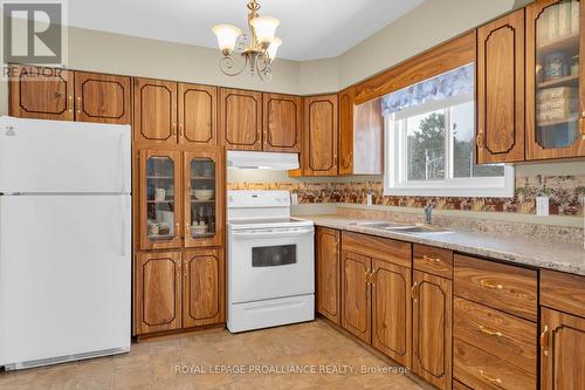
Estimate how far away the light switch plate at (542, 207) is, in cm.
213.7
